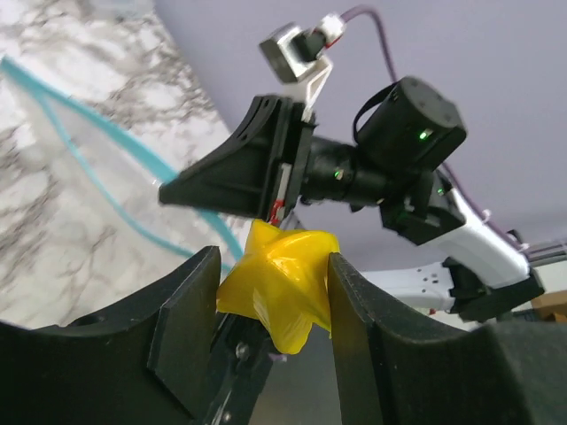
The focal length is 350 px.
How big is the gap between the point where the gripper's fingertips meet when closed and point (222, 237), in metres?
0.490

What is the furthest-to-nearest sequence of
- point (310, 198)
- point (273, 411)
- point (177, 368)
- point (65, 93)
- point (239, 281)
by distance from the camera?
point (273, 411) > point (65, 93) > point (310, 198) > point (239, 281) > point (177, 368)

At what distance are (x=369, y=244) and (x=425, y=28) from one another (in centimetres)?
48.7

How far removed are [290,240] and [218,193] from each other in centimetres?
15.1

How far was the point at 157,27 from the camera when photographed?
0.670 meters

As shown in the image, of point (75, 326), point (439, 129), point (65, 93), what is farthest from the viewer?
point (65, 93)

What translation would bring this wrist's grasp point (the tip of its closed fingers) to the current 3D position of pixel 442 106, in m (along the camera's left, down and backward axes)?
(-0.131, -0.107, -0.126)

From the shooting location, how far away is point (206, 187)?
27.5cm

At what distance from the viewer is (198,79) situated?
2.441ft

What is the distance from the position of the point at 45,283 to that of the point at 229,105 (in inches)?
20.80

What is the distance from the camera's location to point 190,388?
103mm

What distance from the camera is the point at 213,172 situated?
0.273 m

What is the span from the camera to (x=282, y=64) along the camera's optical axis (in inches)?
11.07

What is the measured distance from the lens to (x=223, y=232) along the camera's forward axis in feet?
2.062

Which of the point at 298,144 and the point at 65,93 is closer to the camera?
the point at 298,144

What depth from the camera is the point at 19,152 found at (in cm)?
38.2

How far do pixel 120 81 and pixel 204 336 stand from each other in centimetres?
54.9

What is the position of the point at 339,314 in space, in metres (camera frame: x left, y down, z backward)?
(-0.016, 0.029, -0.103)

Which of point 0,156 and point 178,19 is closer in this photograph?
point 0,156

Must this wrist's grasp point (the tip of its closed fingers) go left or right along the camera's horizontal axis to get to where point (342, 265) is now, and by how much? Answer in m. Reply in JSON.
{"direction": "right", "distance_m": 0.026}

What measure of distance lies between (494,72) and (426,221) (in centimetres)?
45.4

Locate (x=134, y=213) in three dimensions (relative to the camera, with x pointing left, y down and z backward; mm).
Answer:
(212, -4, -484)

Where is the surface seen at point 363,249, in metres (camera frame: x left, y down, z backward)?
(-0.199, 0.083, -0.888)

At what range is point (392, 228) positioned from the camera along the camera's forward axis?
1.109 ft

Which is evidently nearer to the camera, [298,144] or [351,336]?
[351,336]

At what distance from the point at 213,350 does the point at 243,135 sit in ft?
1.222

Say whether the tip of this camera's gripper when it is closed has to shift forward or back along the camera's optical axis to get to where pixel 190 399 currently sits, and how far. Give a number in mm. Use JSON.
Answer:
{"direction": "back", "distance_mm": 46}
